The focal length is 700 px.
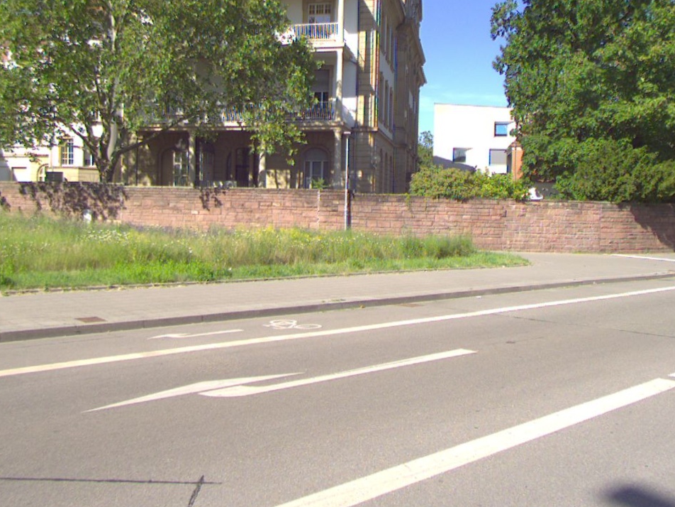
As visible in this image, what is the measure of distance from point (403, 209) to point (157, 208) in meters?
11.0

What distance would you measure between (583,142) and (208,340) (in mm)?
29606

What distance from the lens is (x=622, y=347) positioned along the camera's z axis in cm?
898

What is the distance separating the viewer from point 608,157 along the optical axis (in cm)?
3297

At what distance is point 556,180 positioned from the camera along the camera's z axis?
6833cm

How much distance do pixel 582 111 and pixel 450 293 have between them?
23884 mm

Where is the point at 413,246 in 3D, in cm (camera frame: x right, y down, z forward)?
(227, -22, 2158)

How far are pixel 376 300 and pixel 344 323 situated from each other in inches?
106

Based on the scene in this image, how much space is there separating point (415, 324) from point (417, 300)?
3.36 metres

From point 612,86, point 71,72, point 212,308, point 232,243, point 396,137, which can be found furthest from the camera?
point 396,137

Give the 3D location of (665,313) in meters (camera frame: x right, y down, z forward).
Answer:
(5.58, 0.97, 12.65)

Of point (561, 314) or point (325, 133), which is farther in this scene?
point (325, 133)

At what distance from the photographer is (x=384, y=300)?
1338 cm

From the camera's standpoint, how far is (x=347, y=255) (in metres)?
19.5

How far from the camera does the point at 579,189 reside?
40.1 m

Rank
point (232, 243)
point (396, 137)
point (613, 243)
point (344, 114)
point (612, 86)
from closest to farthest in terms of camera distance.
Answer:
point (232, 243) < point (613, 243) < point (612, 86) < point (344, 114) < point (396, 137)

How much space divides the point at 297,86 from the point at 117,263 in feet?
59.7

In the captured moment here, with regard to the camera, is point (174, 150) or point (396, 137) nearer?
point (174, 150)

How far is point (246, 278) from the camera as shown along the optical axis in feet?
48.2

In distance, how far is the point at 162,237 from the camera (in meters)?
17.7

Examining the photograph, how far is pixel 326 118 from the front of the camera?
39550mm

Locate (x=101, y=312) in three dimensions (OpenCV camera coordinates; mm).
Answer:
(-3439, 821, 10027)

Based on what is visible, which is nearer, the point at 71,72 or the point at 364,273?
the point at 364,273
